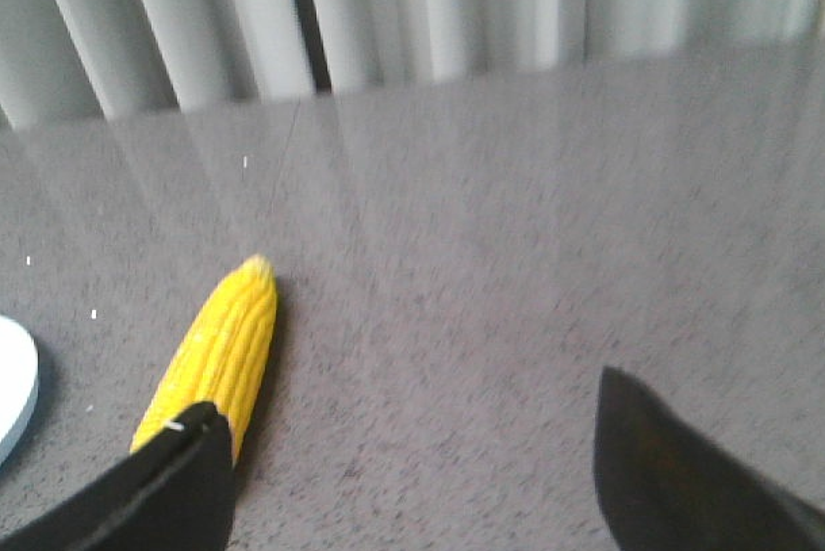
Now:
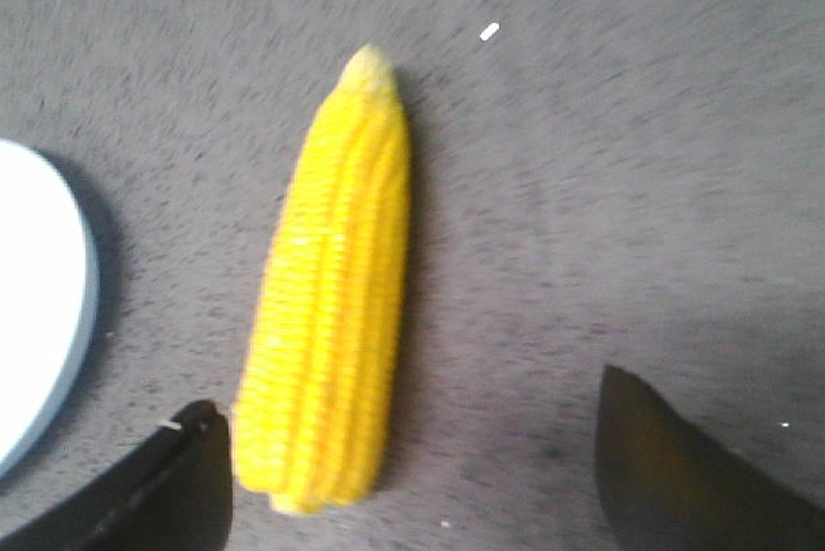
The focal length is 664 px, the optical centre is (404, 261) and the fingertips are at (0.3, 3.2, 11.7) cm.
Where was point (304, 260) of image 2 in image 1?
[198, 347]
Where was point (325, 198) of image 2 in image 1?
[218, 318]
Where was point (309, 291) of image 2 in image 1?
[198, 361]
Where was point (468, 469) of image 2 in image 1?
[292, 489]
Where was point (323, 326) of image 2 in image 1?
[206, 378]
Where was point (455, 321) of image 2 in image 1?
[296, 406]
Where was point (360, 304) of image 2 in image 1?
[231, 370]
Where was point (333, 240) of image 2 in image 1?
[219, 338]
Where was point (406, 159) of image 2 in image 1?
[274, 309]
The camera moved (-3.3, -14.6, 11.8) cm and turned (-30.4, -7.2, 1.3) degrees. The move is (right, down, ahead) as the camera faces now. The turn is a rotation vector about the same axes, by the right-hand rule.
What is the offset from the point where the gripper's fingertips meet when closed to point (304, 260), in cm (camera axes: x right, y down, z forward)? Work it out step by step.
Match in image 1: (198, 347)
Lens distortion: small
Without the rotation = (198, 347) rotated by (30.4, 7.2, -1.3) degrees = (274, -14)
Disparity in y = -14 - 260 = -274 px
Pixels from centre = -14 - 261 = -275 px
Depth = (focal length * move down - pixels from centre * move ahead) / disparity = (664 * (-14.6) - (-275) * 11.8) / (-274) = (-9694.4 - (-3245)) / (-274) = -6449.4 / (-274) = 23.5 cm
Right of the camera = (x - centre x) * depth / focal length = (304 - 404) * 23.5 / 664 = -3.5 cm
Down from the camera = (y - centre y) * depth / focal length = (260 - 261) * 23.5 / 664 = 0.0 cm
Offset = (right, down, depth) - fingertips = (-3.5, 0.0, 23.5) - (0.3, 3.2, 11.7) = (-3.8, -3.2, 11.8) cm
Between the fingers? no
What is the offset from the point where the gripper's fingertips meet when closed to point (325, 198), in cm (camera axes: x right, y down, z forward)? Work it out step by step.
Match in image 1: (218, 318)
Lens distortion: small
Without the rotation = (218, 318) rotated by (30.4, 7.2, -1.3) degrees = (290, -49)
Disparity in y = -49 - 198 = -247 px
Pixels from centre = -49 - 261 = -310 px
Depth = (focal length * move down - pixels from centre * move ahead) / disparity = (664 * (-14.6) - (-310) * 11.8) / (-247) = (-9694.4 - (-3658)) / (-247) = -6036.4 / (-247) = 24.4 cm
Right of the camera = (x - centre x) * depth / focal length = (325 - 404) * 24.4 / 664 = -2.9 cm
Down from the camera = (y - centre y) * depth / focal length = (198 - 261) * 24.4 / 664 = -2.3 cm
Offset = (right, down, depth) - fingertips = (-2.9, -2.3, 24.4) - (0.3, 3.2, 11.7) = (-3.2, -5.5, 12.7) cm
Between the fingers? no
